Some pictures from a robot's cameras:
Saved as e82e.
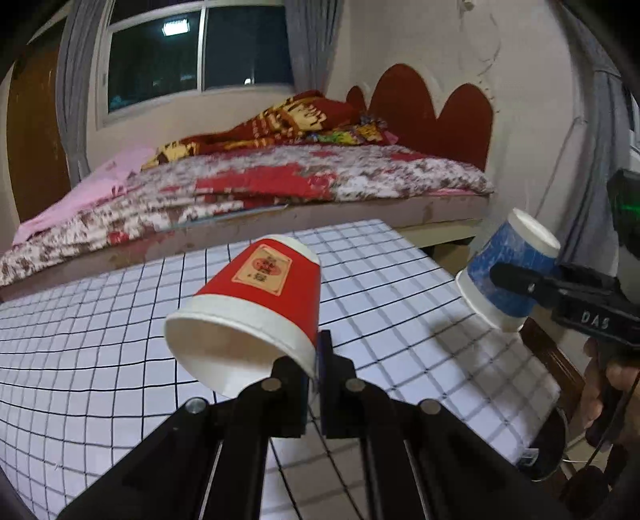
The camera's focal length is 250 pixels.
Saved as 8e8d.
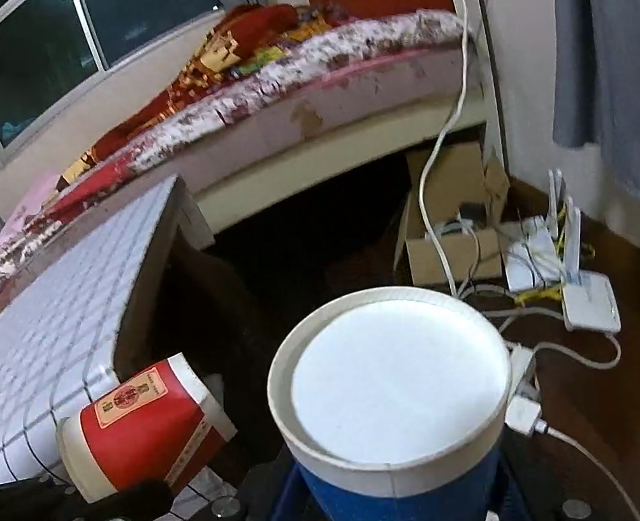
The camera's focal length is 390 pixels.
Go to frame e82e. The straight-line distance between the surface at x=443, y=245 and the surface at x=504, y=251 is 95.5 cm.
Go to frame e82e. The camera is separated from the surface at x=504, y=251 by 13.4 cm.
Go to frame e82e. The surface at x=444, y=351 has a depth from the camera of 26.1 cm.
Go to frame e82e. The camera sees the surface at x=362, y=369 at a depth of 25.0 cm.
